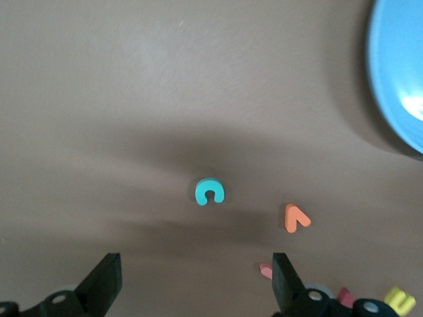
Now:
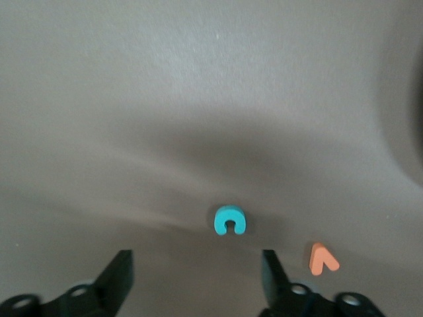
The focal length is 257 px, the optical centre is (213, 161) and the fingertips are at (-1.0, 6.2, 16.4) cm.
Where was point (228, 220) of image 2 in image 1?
[208, 191]
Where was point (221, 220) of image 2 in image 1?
[201, 191]
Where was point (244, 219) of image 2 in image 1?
[222, 188]
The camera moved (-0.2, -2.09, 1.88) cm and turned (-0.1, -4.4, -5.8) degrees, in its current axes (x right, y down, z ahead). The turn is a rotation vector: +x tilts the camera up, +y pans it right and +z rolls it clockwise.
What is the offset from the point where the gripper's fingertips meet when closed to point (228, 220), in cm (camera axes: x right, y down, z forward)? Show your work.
Same point in image 1: (208, 191)
Lens distortion: small
With the camera's turn undone = (208, 191) rotated by (0.1, 4.4, 5.8) degrees = (225, 191)
Disparity in y = 191 - 220 = -29 px
Pixels from centre = 191 - 161 = 30 px
Depth = (focal length × move down - pixels from centre × move ahead) / disparity = (257 × (-2.09) - 30 × 1.88) / (-29) = (-537.13 - 56.4) / (-29) = -593.53 / (-29) = 20.5 cm
Right of the camera = (x - centre x) × depth / focal length = (228 - 213) × 20.5 / 257 = 1.2 cm
Down from the camera = (y - centre y) × depth / focal length = (220 - 161) × 20.5 / 257 = 4.7 cm
Offset = (right, down, depth) - fingertips = (1.2, 4.7, 20.5) - (-1.0, 6.2, 16.4) = (2.2, -1.5, 4.1) cm
Between the fingers? no
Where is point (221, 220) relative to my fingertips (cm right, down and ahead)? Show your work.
Same point in image 1: (201, 191)
Lens distortion: small
With the camera's turn undone = (201, 191) rotated by (0.1, 4.4, 5.8) degrees = (218, 190)
Disparity in y = 190 - 220 = -30 px
Pixels from centre = 190 - 161 = 29 px
Depth = (focal length × move down - pixels from centre × move ahead) / disparity = (257 × (-2.09) - 29 × 1.88) / (-30) = (-537.13 - 54.52) / (-30) = -591.65 / (-30) = 19.7 cm
Right of the camera = (x - centre x) × depth / focal length = (221 - 213) × 19.7 / 257 = 0.6 cm
Down from the camera = (y - centre y) × depth / focal length = (220 - 161) × 19.7 / 257 = 4.5 cm
Offset = (right, down, depth) - fingertips = (0.6, 4.5, 19.7) - (-1.0, 6.2, 16.4) = (1.6, -1.7, 3.3) cm
Between the fingers? no
